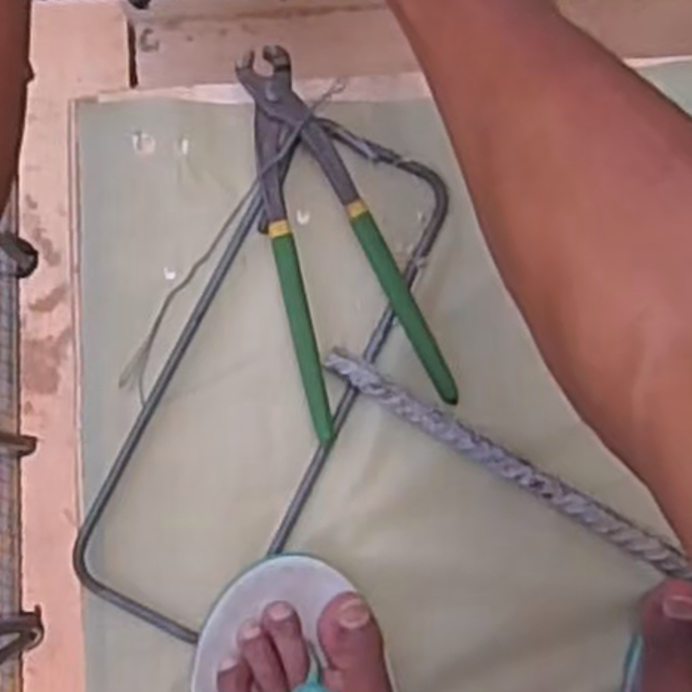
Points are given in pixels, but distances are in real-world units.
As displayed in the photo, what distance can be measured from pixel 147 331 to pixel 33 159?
0.973 ft

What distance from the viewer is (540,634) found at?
57.2 cm

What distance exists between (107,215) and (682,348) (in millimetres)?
385

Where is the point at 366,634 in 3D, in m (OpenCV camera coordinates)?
(0.011, 0.154, 0.557)

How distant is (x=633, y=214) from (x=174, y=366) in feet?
1.041

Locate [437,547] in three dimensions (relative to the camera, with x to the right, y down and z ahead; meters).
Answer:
(0.051, 0.112, 0.581)

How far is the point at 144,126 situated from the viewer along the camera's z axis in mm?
603

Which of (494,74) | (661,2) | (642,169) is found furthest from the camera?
(661,2)

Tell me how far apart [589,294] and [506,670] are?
30.6 cm

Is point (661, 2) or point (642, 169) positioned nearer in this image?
point (642, 169)

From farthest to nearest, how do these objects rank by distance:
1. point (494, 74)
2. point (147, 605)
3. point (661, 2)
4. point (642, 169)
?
point (661, 2), point (147, 605), point (494, 74), point (642, 169)

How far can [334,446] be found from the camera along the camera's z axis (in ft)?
1.923

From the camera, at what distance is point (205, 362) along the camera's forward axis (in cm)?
58.7

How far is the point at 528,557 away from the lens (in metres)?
0.575

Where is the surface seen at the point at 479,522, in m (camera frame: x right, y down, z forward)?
(0.074, 0.098, 0.579)

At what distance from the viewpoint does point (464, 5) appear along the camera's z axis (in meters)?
0.407

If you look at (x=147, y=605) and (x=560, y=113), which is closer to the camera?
(x=560, y=113)

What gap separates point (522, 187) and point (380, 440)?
0.243m

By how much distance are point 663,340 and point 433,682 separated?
32.4cm

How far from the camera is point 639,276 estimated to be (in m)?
0.328

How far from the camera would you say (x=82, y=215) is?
23.80 inches

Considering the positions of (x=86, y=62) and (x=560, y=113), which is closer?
(x=560, y=113)

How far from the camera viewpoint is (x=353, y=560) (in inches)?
22.86
